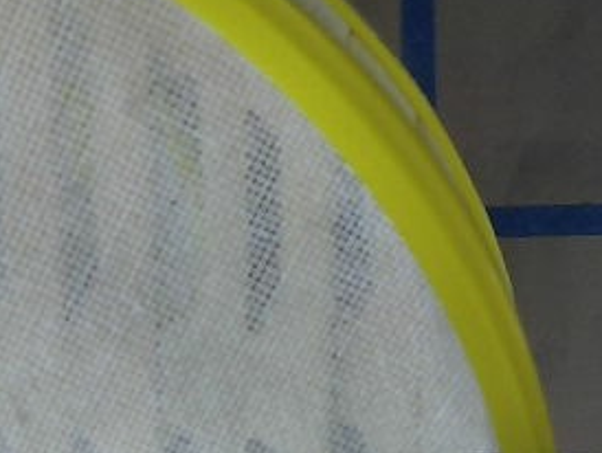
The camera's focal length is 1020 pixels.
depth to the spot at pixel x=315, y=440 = 164 millimeters
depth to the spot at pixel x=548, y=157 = 299 millimeters
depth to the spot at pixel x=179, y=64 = 144 millimeters
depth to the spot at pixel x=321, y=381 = 161 millimeters
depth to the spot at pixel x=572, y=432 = 325 millimeters
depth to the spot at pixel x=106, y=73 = 147 millimeters
